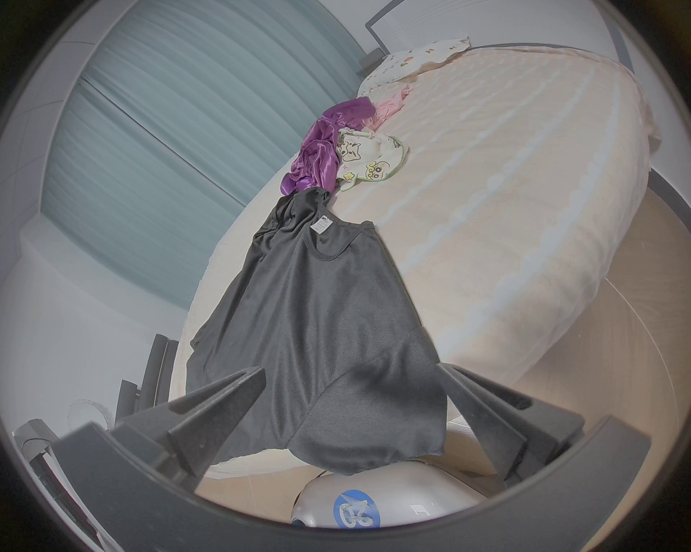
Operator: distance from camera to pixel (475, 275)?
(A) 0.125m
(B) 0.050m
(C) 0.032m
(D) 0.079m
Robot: (A) 0.125m
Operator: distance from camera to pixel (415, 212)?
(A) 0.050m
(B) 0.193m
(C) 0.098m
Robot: (B) 0.193m
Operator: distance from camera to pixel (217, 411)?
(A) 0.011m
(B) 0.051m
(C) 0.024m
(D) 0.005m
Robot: (B) 0.051m
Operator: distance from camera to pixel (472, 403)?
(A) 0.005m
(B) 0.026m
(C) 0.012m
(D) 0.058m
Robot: (D) 0.058m
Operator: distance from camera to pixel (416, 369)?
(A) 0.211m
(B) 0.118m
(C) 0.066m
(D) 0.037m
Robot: (B) 0.118m
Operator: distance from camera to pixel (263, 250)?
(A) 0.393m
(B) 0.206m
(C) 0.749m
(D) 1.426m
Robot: (A) 0.393m
